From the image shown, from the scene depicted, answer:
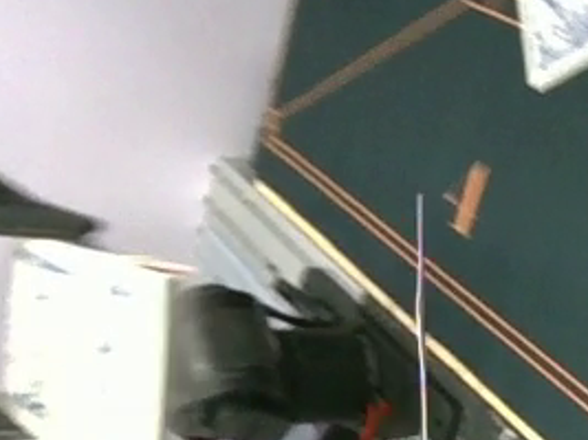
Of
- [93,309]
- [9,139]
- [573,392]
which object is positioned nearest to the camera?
[93,309]

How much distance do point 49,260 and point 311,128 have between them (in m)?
0.42

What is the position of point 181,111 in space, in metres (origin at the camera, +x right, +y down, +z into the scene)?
(-0.089, -0.088, 0.831)

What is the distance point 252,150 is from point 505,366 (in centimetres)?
41.2

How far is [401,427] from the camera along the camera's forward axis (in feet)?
1.94

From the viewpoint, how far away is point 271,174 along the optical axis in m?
0.78

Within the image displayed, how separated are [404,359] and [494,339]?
0.288 ft

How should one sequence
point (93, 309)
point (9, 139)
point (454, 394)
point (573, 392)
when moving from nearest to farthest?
point (93, 309) → point (573, 392) → point (454, 394) → point (9, 139)

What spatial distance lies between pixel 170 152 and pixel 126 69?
8.1 cm

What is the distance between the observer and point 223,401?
1.780 feet

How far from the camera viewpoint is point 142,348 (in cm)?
26.5

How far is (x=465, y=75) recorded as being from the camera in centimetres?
56.3

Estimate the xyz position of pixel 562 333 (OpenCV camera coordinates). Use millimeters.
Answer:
(138, 58, 477)

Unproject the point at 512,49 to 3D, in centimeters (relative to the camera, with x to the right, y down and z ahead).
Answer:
(12.0, -9.3, 52.6)

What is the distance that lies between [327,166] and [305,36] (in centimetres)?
10.6

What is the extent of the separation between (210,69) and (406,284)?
307 mm

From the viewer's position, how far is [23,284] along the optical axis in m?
0.34

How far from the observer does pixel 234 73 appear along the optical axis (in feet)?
2.75

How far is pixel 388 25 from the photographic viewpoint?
2.090 ft

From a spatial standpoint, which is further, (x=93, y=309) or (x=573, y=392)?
(x=573, y=392)

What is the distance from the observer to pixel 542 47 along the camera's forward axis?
502 mm

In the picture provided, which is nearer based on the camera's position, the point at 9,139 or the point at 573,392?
the point at 573,392
